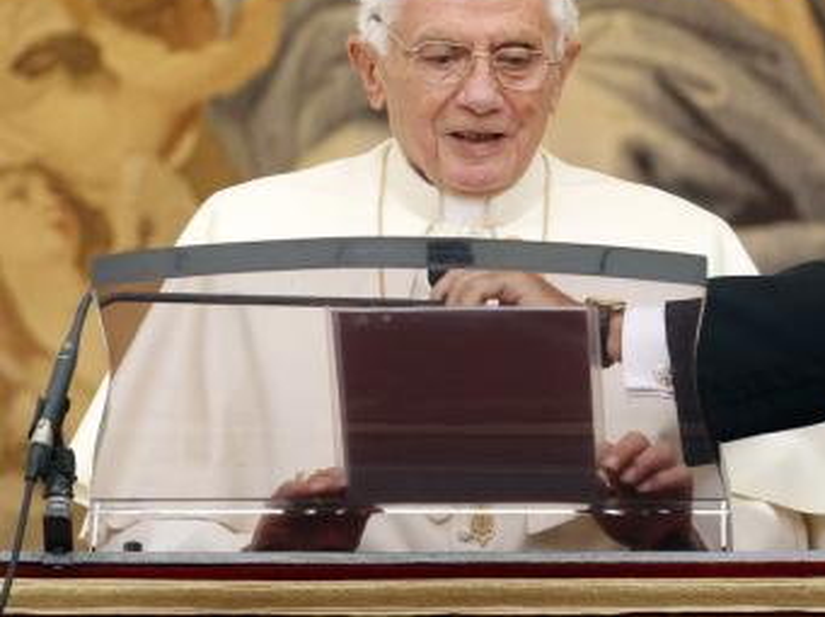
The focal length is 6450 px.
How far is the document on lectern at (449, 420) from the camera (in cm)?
660.9
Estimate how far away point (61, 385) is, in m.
6.40
